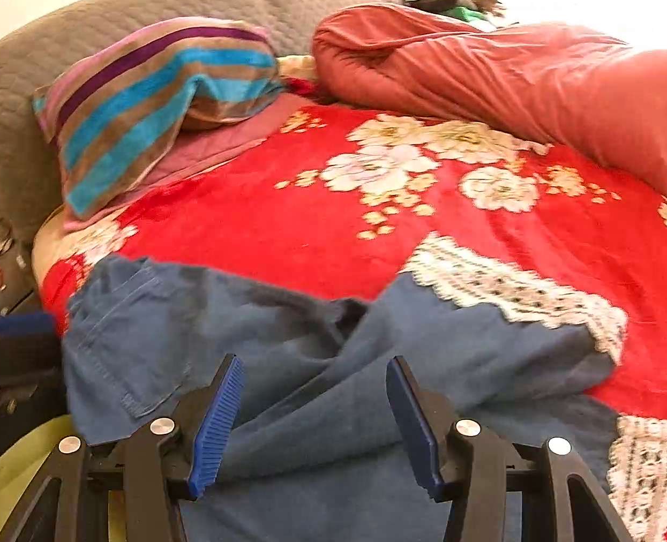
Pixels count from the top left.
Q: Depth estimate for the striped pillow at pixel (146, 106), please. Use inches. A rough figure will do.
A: 20 inches
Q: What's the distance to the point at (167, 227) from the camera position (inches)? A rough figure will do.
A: 16 inches
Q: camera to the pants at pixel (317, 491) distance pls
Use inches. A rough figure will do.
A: 6 inches
